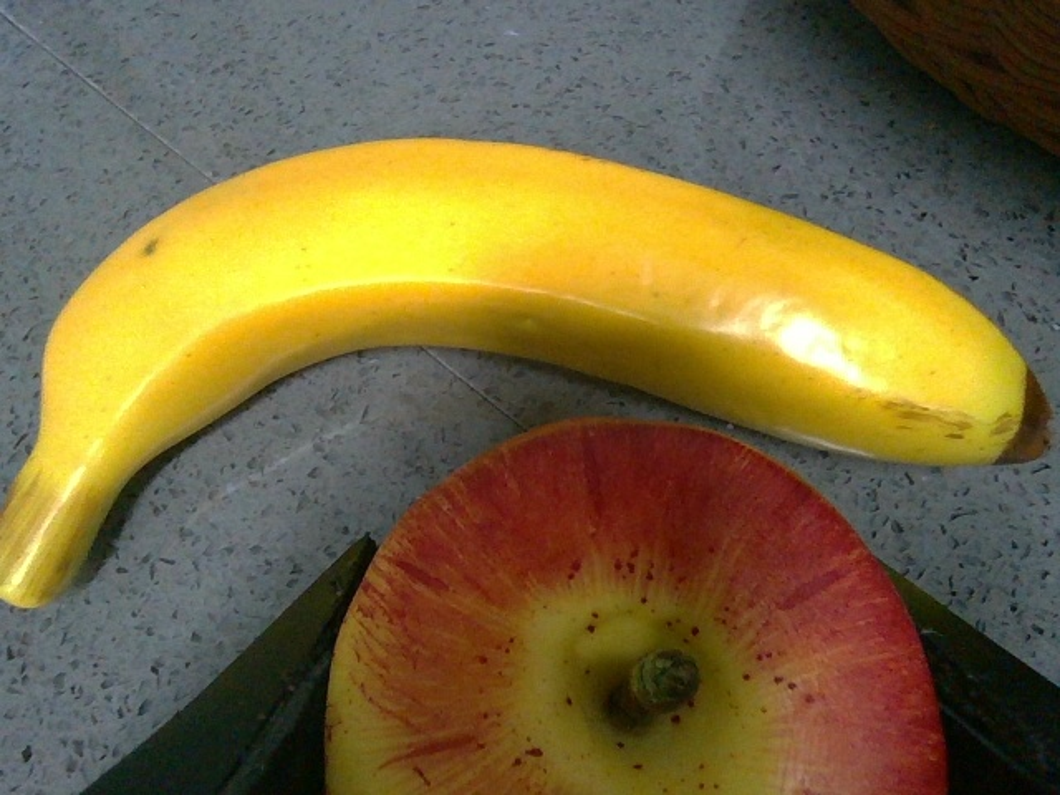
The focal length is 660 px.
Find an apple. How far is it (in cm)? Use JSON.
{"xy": [646, 630], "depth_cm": 6.5}
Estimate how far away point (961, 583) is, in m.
0.123
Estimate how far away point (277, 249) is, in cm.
12.4
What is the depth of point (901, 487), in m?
0.131
